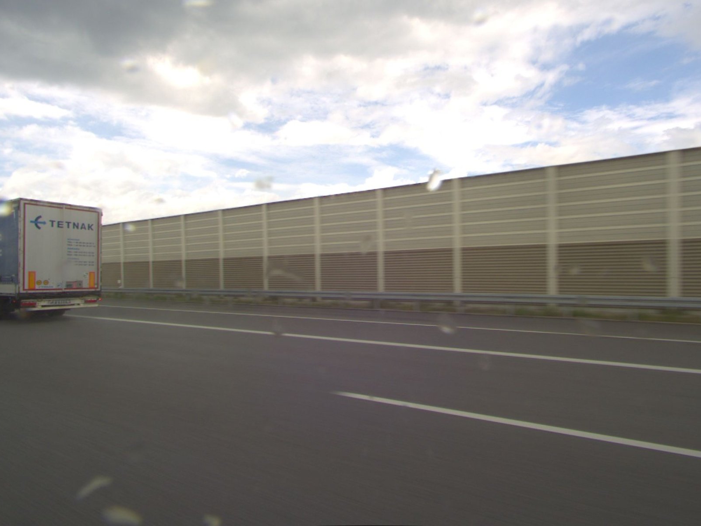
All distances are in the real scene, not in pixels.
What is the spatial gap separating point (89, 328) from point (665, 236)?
62.6 ft

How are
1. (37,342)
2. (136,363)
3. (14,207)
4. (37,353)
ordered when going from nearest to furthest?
1. (136,363)
2. (37,353)
3. (37,342)
4. (14,207)

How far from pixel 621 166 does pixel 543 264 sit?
4.43 m

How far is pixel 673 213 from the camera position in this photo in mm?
14703

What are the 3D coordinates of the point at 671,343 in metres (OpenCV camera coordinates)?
(6.96, 1.68, 9.01)

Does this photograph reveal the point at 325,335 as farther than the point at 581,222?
No

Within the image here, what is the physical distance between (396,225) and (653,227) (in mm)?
10592

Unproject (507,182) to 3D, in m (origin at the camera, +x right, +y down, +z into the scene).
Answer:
(6.69, -3.31, 18.11)

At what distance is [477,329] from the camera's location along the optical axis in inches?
467

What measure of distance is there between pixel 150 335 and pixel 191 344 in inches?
91.9

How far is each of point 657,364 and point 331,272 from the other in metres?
17.3

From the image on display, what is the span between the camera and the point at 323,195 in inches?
923

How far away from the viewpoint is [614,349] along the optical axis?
8479mm

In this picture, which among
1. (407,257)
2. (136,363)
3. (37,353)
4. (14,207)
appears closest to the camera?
(136,363)

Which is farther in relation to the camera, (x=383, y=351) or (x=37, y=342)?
(x=37, y=342)

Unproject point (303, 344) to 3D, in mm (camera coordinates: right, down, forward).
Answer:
(-1023, 1718, 9472)

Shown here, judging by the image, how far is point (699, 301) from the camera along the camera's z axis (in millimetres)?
12919

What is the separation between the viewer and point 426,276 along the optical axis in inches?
789

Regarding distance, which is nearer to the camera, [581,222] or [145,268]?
[581,222]

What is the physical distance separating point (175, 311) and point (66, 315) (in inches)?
152

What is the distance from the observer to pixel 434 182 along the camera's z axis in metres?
19.9

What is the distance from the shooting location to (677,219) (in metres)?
14.6

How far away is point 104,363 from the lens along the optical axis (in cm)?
762
